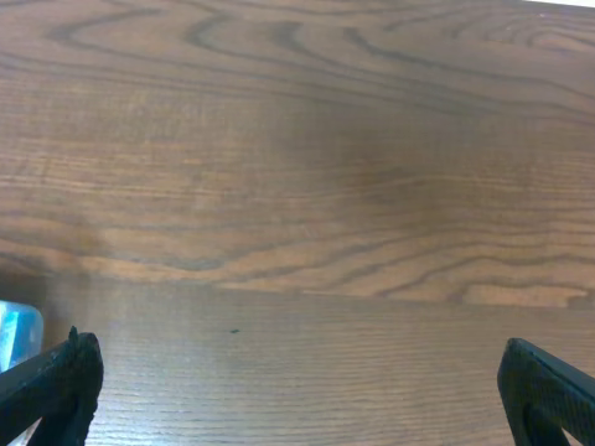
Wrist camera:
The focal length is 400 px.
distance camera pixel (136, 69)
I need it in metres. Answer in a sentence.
In this image, the depth of pixel (136, 69) is roughly 0.405m.
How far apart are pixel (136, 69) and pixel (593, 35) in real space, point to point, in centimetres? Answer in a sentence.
The estimated distance from pixel (593, 35) to pixel (136, 69) is 50.6cm.
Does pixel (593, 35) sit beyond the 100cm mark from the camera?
no
